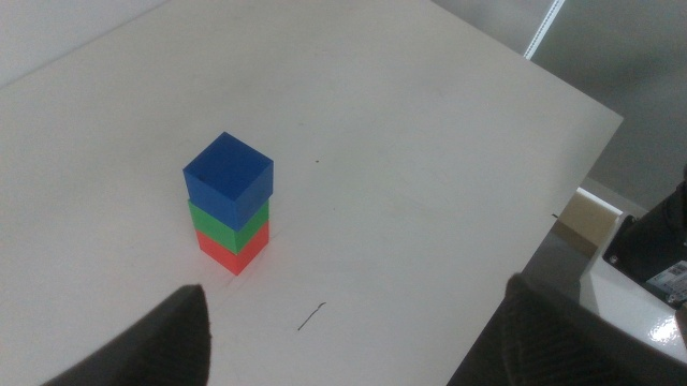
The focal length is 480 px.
Tell me the distance from the camera to point (x=541, y=128). Tell me briefly.
Answer:
25.7 in, roughly.
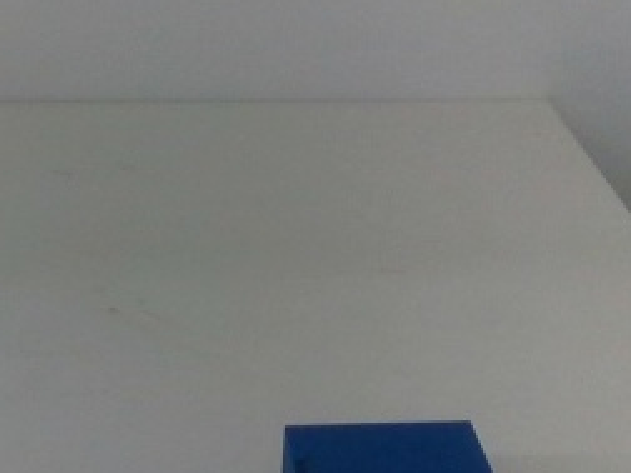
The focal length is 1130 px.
Tell me the distance from the camera to point (x=96, y=186). Tell me briefly.
Answer:
21.1 in, roughly.
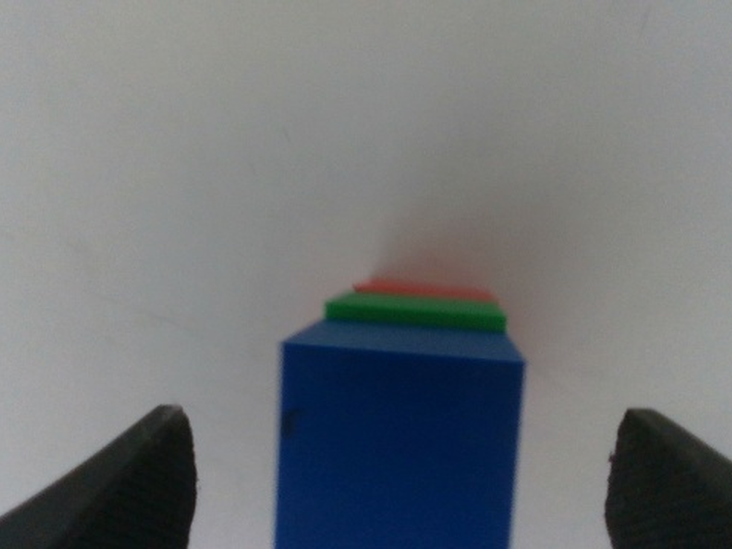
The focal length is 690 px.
Tell me the distance from the camera to point (x=83, y=110). Tell me briefly.
Answer:
11.1 in, roughly.
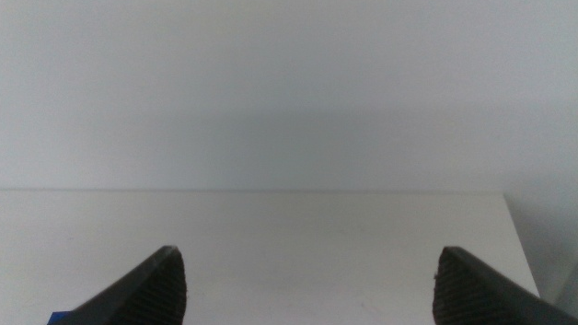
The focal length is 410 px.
Tell me the distance from the camera to point (x=110, y=25). Tell me briefly.
Answer:
24.0 in, roughly.
